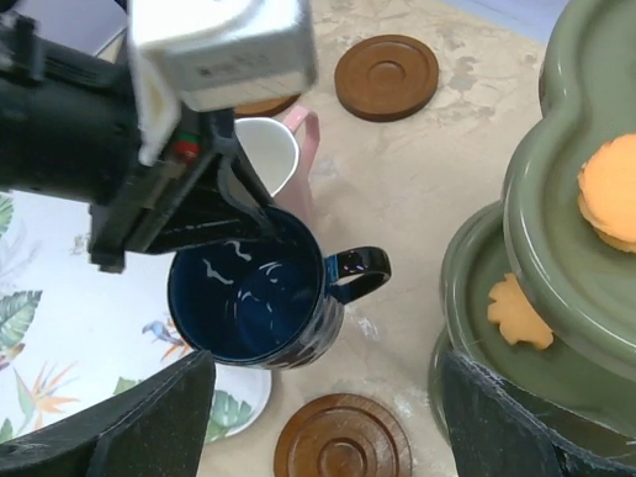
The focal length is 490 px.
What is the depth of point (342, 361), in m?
0.42
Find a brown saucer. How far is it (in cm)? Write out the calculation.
Location: (342, 449)
Edges: (274, 465), (411, 465)
Apparent size = 411 - 274 = 137 px
True size: about 10.8 cm
Distance = focal length * true size / apparent size = 490 * 10.8 / 137 = 38.6 cm
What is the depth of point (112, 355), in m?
0.45
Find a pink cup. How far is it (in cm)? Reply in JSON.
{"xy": [282, 163], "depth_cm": 39.5}
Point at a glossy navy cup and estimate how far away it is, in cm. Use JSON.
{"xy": [260, 302], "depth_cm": 30.3}
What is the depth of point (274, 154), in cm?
39.7
